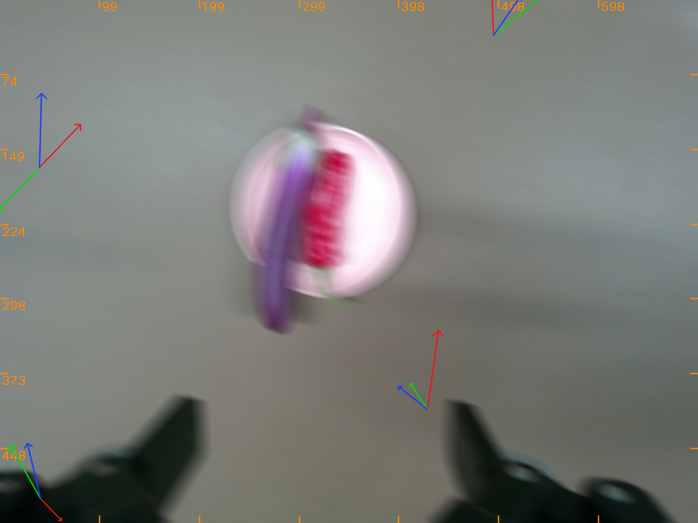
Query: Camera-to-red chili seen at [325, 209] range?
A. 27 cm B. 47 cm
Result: B
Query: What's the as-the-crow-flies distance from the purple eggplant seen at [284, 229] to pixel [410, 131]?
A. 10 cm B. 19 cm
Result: B
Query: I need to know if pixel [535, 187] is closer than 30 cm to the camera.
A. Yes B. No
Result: B
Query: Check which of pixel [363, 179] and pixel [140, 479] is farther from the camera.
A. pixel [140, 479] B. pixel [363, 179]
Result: B
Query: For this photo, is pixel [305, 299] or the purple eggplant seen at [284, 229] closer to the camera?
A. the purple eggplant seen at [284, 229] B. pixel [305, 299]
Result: A
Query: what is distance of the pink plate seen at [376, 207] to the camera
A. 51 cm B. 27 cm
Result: A
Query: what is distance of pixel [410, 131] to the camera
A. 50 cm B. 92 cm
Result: A
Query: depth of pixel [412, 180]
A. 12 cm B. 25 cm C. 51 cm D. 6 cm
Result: C
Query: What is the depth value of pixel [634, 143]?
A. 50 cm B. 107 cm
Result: A
